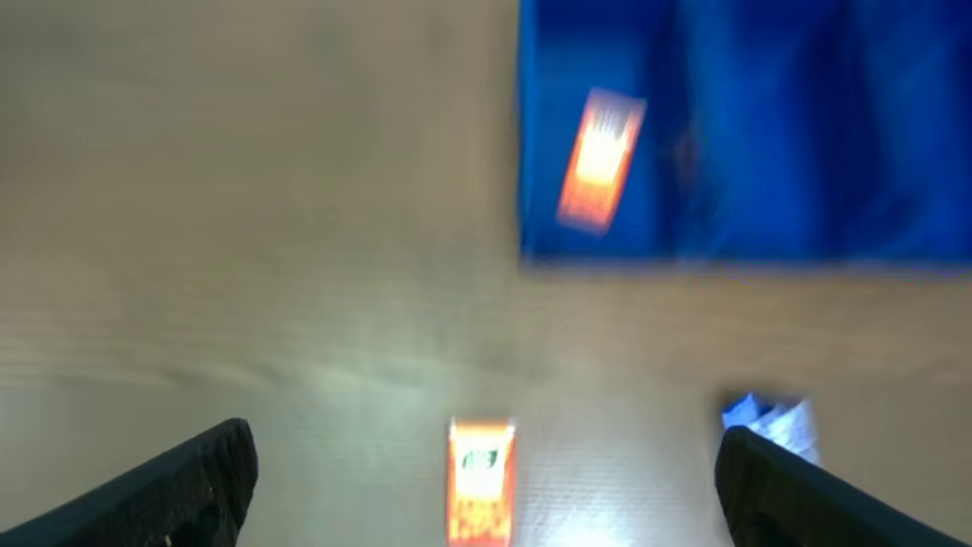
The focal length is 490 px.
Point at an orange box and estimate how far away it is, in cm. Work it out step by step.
Position in the image: (480, 493)
Edge pixels: (449, 483), (514, 484)
Apparent span = sqrt((514 - 449)^2 + (484 - 483)^2) = 65 px
Real span: about 3.7 cm
Distance = focal length * real span / apparent span = 490 * 3.7 / 65 = 27.9 cm
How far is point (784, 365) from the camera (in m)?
0.291
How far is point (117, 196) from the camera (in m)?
0.329
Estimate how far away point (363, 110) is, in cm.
33.9
